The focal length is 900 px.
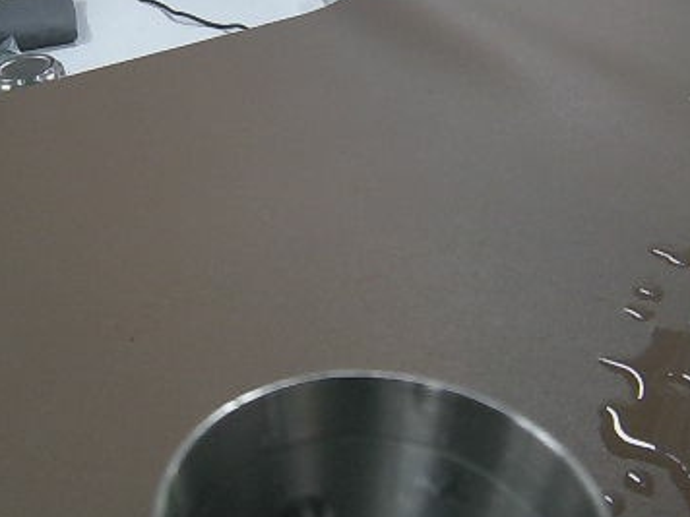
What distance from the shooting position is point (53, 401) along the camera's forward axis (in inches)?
12.10

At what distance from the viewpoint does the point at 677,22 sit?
0.52 m

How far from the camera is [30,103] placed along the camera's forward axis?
0.49m

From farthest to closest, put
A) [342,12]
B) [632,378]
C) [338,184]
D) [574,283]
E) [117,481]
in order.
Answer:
[342,12] > [338,184] > [574,283] > [632,378] > [117,481]

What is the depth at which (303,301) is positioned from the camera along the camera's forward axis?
342mm

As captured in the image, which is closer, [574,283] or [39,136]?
[574,283]

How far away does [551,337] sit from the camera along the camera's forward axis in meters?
0.32

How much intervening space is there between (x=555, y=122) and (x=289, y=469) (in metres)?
0.29

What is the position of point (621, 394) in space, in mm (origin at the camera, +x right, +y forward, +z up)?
(88, 299, -43)

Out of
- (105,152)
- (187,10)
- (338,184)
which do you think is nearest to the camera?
(338,184)

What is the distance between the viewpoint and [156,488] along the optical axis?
27.7cm

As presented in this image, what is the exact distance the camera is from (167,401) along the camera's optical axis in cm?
30.5

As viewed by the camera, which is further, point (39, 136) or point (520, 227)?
point (39, 136)

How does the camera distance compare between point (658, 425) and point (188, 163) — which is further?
point (188, 163)

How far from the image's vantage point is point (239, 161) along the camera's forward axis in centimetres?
42.5

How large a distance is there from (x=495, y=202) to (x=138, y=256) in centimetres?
15.2

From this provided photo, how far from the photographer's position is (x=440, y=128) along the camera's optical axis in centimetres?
43.9

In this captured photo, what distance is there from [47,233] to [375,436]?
241mm

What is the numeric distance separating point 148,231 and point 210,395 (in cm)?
10.6

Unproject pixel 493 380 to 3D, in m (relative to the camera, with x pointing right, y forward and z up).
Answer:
(0.049, 0.306, -0.040)

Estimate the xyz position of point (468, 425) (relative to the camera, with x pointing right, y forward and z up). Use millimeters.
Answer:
(25, 191, -35)

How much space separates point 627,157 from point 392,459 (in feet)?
0.84
